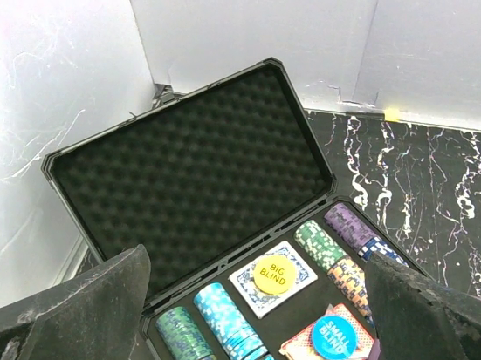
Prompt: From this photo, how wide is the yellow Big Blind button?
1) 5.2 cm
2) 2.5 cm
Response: 1) 5.2 cm

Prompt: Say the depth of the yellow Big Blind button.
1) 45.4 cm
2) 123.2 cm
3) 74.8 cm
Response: 1) 45.4 cm

